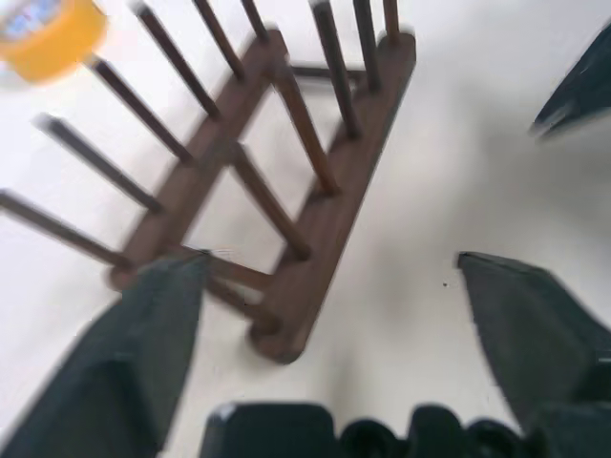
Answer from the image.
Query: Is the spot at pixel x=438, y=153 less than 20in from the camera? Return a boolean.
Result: true
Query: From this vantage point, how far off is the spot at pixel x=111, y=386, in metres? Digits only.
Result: 0.063
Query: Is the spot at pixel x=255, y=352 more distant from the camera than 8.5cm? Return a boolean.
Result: true
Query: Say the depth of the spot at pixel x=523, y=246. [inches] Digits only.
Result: 6.5
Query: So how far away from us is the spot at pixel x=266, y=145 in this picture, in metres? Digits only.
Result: 0.247
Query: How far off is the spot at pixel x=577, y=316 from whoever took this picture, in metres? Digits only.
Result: 0.068
